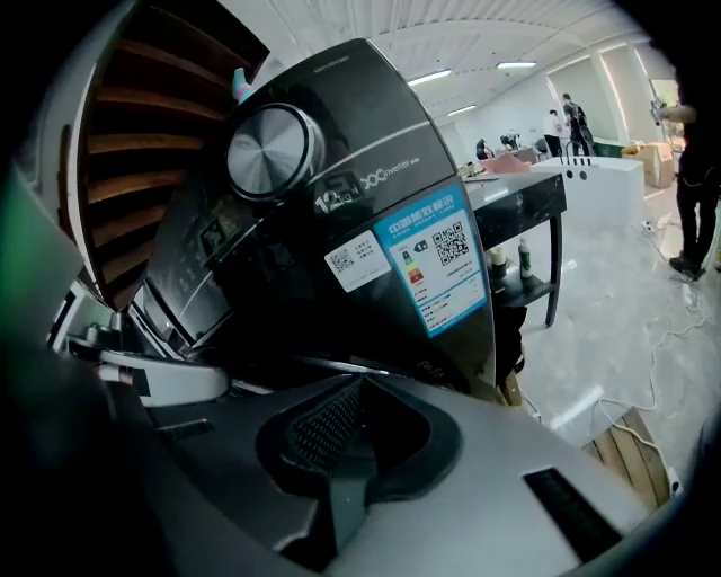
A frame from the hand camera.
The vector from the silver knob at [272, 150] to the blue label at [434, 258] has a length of 13 cm.
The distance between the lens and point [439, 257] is 12 cm.
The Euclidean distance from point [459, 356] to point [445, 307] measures 8 cm.
